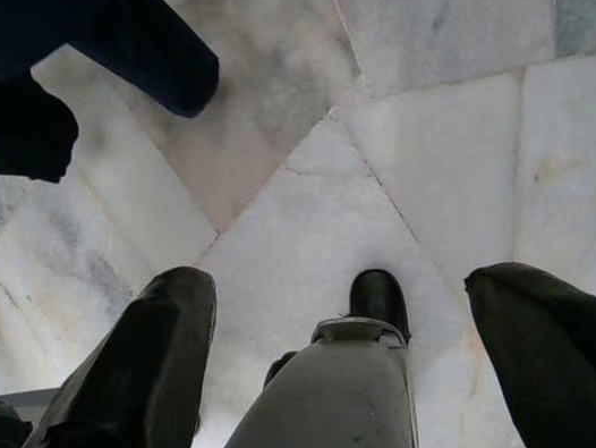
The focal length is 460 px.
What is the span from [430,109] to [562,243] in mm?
236

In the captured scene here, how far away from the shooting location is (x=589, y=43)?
22.71 inches

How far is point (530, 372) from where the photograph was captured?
0.262ft

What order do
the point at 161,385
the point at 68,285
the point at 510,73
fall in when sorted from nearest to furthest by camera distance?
the point at 161,385 < the point at 510,73 < the point at 68,285

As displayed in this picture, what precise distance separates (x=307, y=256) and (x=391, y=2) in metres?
0.355

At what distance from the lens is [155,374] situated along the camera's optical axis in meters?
0.063

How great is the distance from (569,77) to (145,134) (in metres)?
0.574

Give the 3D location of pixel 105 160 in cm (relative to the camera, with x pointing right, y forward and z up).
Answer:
(-29.5, 68.8, 9.8)

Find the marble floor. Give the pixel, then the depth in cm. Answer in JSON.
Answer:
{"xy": [287, 115], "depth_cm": 63.7}

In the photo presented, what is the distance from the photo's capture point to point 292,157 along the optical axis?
2.082 ft

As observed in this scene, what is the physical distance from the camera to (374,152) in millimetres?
616

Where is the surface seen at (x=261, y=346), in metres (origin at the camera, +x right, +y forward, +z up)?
(-0.052, 0.642, -0.173)

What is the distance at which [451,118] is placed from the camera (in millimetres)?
600

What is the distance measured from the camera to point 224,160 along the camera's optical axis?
652 mm

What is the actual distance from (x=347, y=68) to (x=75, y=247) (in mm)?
491

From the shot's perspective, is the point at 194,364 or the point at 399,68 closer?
the point at 194,364

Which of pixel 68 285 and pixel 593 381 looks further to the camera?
pixel 68 285

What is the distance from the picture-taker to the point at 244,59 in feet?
2.124
